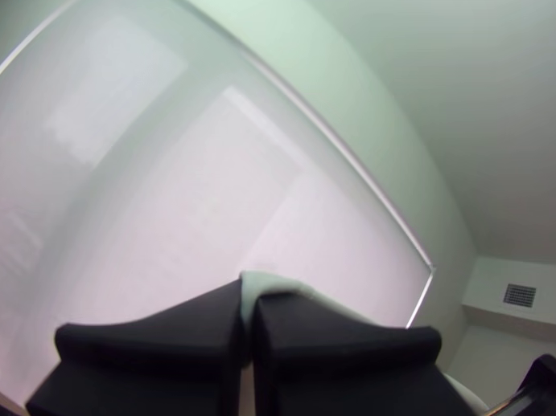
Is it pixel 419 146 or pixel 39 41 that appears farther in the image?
pixel 419 146

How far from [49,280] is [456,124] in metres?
1.40

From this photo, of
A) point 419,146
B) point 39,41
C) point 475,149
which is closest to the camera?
point 39,41

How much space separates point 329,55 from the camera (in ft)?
2.80

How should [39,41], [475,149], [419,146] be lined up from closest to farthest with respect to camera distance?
[39,41] → [475,149] → [419,146]

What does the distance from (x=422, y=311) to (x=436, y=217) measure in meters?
0.43

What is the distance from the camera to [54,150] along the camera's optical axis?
527 mm

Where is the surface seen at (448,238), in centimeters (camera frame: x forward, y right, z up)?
(114.8, 82.5, -13.7)

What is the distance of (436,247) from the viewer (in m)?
1.10

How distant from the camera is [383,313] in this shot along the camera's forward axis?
96.7 centimetres

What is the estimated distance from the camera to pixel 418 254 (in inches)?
41.19

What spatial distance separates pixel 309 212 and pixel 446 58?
693mm

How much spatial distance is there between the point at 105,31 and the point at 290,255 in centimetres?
86.7

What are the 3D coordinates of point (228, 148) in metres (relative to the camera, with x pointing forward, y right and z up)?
(0.721, -0.129, 0.161)

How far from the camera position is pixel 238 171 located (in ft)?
2.40

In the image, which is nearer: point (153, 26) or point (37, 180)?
point (37, 180)

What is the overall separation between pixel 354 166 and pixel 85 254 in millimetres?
839

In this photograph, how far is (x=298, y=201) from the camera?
0.81 metres

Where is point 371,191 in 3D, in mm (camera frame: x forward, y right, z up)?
(925, 324, 57)

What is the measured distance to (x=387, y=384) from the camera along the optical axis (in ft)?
0.13

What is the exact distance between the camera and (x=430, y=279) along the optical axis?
109.8cm

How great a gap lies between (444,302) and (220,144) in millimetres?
1281
